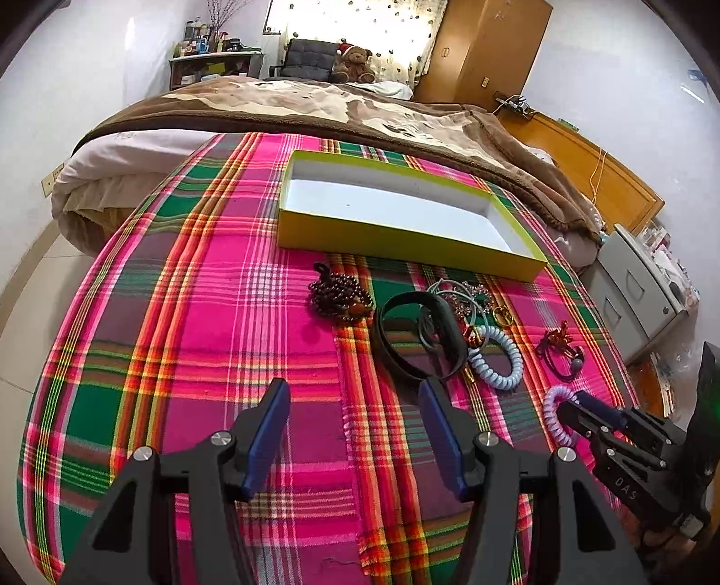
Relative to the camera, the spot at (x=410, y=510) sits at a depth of 0.11 meters.
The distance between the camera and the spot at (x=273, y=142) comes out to 0.38 meters.
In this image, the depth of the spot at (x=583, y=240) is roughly 0.72 meters.
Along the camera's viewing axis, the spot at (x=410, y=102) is 1.62 meters out.
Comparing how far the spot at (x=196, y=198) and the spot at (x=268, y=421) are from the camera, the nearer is the spot at (x=268, y=421).
